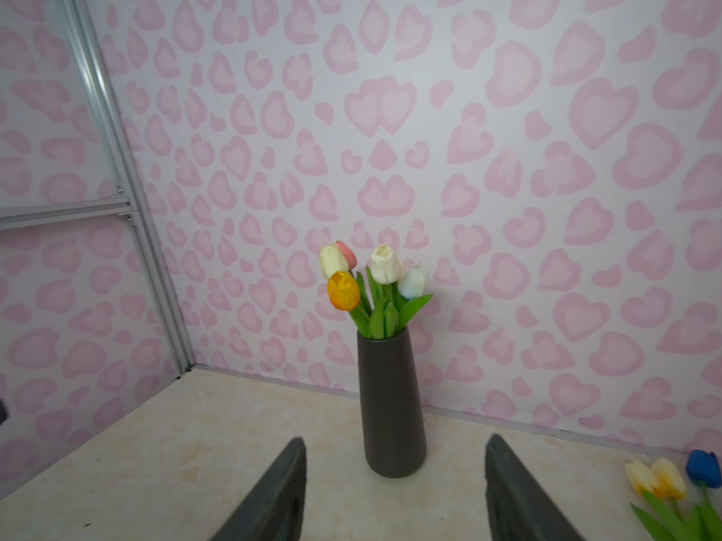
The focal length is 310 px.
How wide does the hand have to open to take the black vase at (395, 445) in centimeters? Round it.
8 cm
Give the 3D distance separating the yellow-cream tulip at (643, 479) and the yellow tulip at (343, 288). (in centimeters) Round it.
44 cm
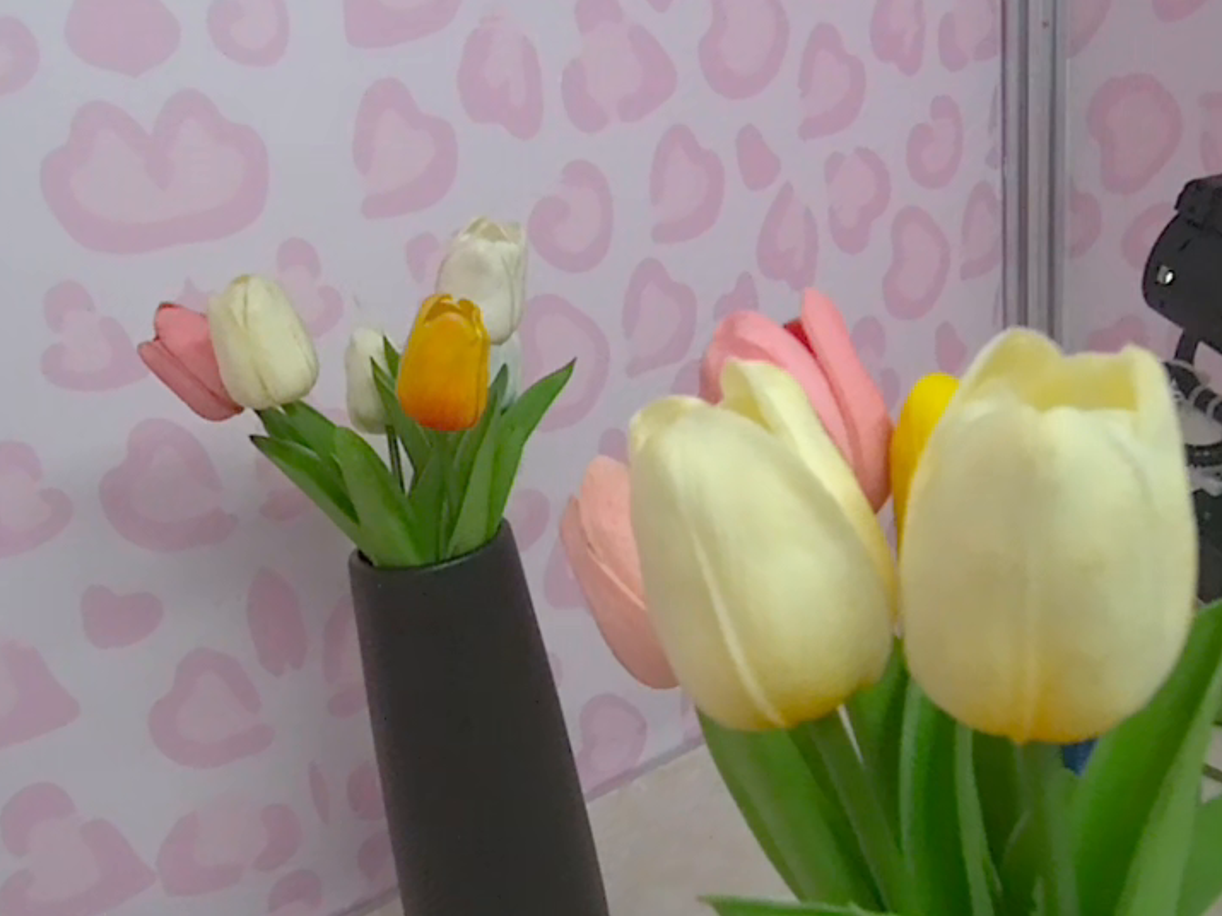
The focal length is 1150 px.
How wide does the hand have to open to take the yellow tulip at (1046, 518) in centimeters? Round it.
3 cm
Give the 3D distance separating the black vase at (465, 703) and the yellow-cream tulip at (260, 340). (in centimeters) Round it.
16 cm
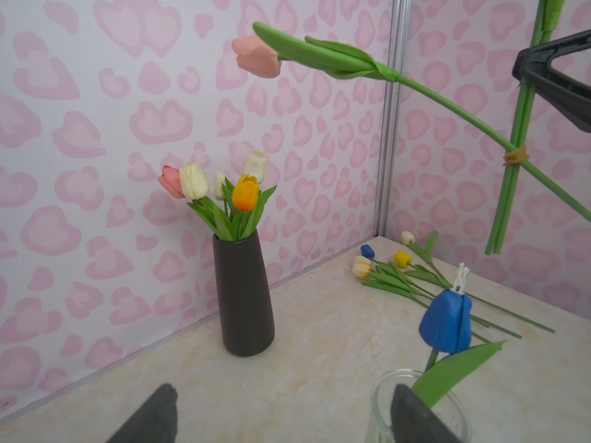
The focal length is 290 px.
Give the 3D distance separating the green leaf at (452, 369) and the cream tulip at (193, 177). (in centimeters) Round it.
32 cm
